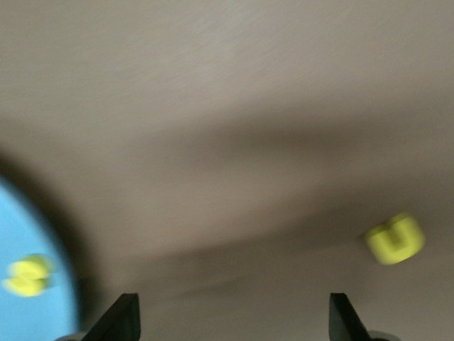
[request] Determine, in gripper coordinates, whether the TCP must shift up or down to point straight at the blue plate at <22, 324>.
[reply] Down
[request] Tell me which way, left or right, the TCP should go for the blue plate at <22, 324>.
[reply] Left
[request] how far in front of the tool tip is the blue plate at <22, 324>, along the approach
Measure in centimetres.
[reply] ~3.8 cm
